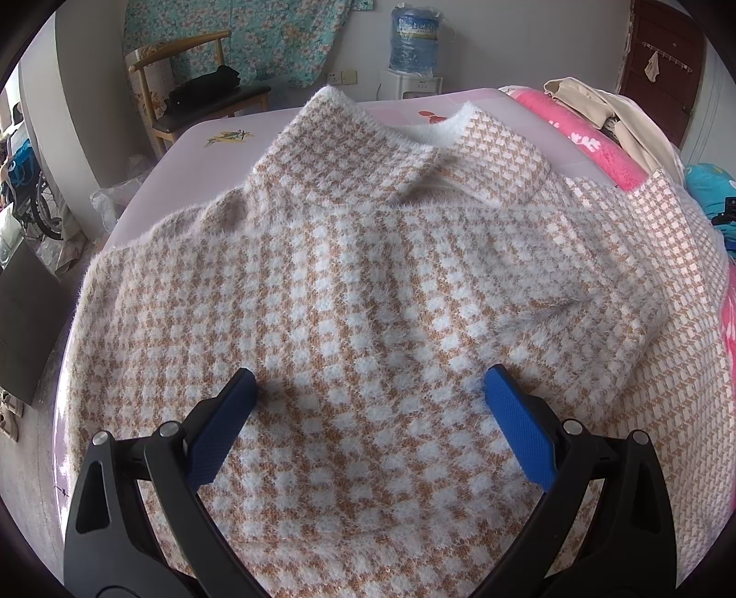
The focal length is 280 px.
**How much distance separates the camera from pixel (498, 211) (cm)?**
about 16.2 cm

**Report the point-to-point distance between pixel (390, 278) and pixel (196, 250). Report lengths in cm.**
about 11.1 cm

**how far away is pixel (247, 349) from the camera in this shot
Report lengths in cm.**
about 11.4 cm

